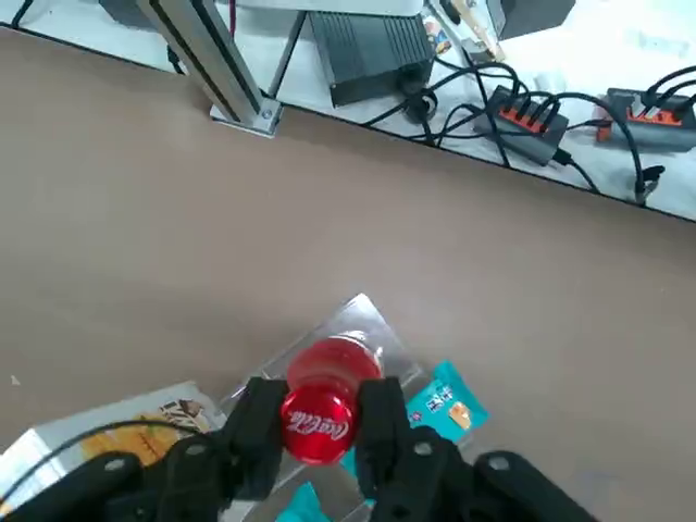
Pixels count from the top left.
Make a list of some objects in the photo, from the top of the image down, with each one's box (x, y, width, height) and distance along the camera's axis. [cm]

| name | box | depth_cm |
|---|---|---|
| black metal power supply | [309, 12, 125, 95] | 46.1 |
| clear plastic container | [221, 294, 211, 228] | 40.3 |
| blue snack package | [340, 361, 148, 115] | 33.6 |
| white snack box | [0, 382, 226, 132] | 28.5 |

